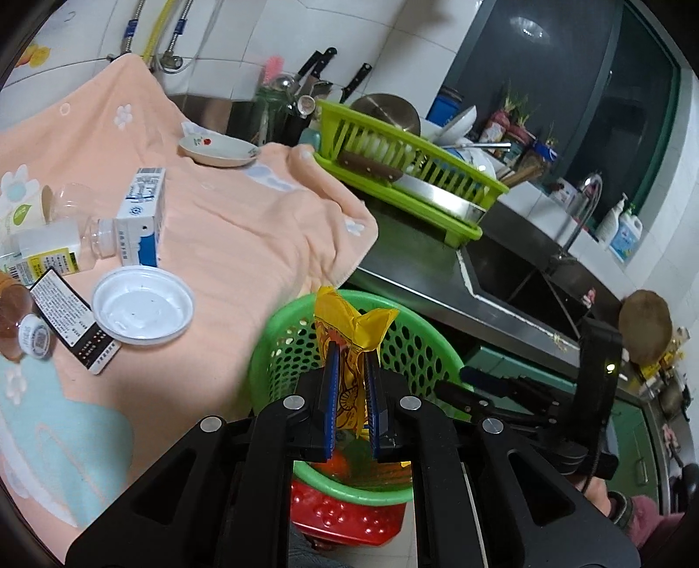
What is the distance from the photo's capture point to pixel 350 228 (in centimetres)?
43.5

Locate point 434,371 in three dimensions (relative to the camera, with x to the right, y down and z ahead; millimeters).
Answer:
(119, 130, 363)

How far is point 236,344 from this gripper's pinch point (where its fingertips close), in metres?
0.125

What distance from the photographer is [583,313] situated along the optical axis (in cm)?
83.6

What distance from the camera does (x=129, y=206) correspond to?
6.97 inches

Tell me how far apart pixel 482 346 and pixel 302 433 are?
1.403ft

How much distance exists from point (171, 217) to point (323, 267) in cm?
21.7

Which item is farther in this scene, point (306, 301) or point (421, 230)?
point (421, 230)

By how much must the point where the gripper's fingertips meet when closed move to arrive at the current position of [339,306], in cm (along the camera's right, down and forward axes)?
(-0.6, -2.3, 0.1)

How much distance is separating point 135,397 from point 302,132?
2.175 feet

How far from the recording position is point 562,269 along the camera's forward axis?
0.781m

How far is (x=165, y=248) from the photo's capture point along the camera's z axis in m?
0.244

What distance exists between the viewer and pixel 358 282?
38.3 centimetres

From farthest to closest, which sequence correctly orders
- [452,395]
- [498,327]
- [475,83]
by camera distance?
[475,83] → [498,327] → [452,395]

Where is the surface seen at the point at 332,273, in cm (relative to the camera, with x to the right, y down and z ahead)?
(-2.6, -1.2, 35.7)

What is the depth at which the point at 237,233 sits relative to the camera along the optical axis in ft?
1.010

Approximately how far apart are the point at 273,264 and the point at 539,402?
12.07 inches

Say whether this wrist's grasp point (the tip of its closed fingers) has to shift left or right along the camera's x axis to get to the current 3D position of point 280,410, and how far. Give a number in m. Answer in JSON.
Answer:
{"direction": "left", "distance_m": 0.021}

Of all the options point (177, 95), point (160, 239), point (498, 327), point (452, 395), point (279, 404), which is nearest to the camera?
point (279, 404)

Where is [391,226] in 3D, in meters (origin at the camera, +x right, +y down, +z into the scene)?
(0.078, -0.110, 0.521)

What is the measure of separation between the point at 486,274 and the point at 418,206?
1.713 feet

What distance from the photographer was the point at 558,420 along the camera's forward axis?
0.450ft

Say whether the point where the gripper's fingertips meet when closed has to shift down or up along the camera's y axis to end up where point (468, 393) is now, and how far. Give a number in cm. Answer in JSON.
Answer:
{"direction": "down", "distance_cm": 5.6}

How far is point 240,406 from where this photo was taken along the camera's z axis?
20.5 centimetres

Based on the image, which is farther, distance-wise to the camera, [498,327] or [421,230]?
[421,230]

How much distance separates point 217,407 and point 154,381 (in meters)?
0.052
